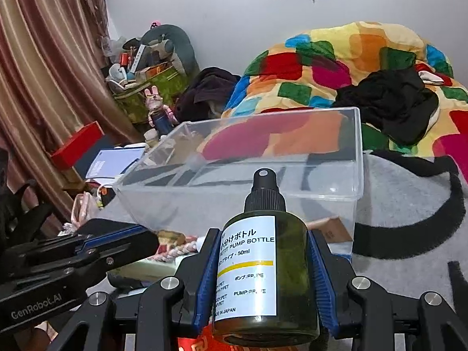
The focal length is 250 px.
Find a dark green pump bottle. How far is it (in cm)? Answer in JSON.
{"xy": [263, 304], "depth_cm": 7.5}
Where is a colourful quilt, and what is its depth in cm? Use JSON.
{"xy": [301, 71], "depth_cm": 78.8}
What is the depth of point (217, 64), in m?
1.840
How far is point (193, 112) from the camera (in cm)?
106.1
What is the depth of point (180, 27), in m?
1.660
